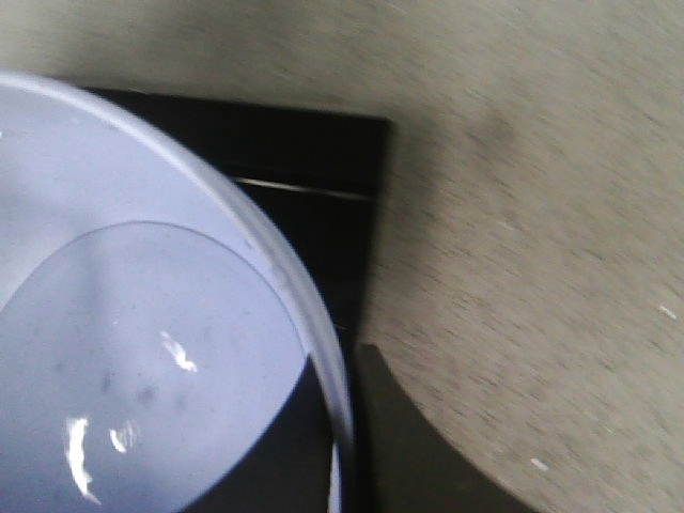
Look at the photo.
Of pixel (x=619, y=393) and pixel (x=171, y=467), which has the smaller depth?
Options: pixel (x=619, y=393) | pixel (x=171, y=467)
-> pixel (x=171, y=467)
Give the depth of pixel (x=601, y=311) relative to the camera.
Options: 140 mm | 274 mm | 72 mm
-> 274 mm
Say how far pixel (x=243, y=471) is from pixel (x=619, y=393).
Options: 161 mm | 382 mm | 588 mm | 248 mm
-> 248 mm
